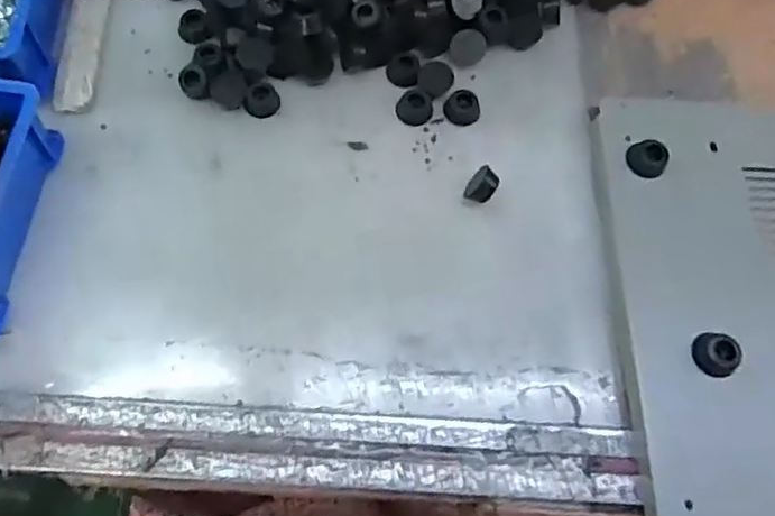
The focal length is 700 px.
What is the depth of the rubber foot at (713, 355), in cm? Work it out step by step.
Endpoints: (690, 355), (742, 356)
Physical span ≈ 3.0 cm
Apparent span = sqrt((742 - 690)^2 + (356 - 355)^2) = 52 px
Distance from the camera = focal length * physical span / apparent span = 700 * 3.0 / 52 = 40.4 cm
